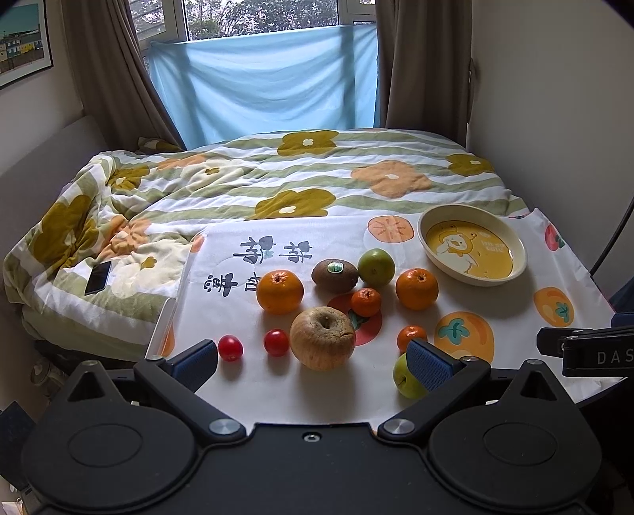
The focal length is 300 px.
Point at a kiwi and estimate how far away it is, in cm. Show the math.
Location: (337, 276)
Edge pixels: (314, 267), (356, 283)
Apparent size = √((356 - 314)² + (283 - 267)²) = 45 px
Real size ≈ 6.2 cm
Depth = focal length × real size / apparent size = 300 × 6.2 / 45 = 41.3 cm
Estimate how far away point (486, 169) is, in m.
1.003
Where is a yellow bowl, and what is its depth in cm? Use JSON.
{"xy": [445, 213], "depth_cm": 50.3}
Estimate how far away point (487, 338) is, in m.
0.340
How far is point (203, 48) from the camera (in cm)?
120.7
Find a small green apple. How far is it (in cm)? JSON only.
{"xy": [408, 385], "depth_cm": 28.1}
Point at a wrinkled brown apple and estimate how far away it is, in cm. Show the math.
Location: (322, 333)
Edge pixels: (289, 338), (355, 338)
Apparent size = 355 - 289 = 66 px
Real size ≈ 7.0 cm
Depth = focal length × real size / apparent size = 300 × 7.0 / 66 = 31.8 cm
